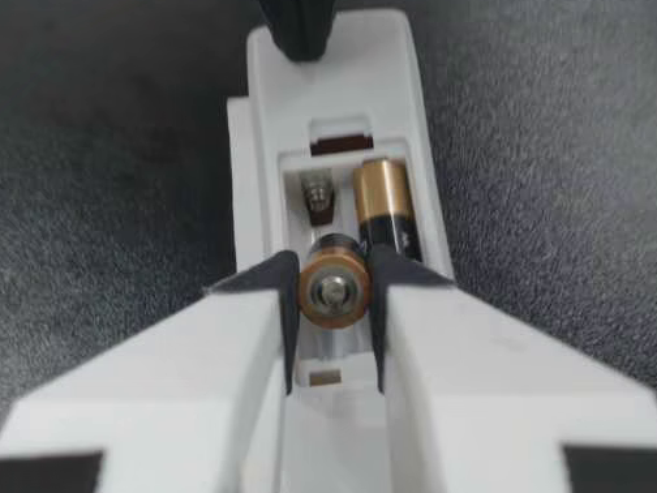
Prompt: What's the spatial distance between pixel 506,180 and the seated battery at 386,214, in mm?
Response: 47

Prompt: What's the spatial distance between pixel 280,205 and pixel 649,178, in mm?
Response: 101

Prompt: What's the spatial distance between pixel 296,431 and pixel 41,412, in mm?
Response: 114

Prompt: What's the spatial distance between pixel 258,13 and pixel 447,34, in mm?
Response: 60

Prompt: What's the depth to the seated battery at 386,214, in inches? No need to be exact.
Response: 8

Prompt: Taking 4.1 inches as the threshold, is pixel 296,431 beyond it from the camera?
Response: Yes

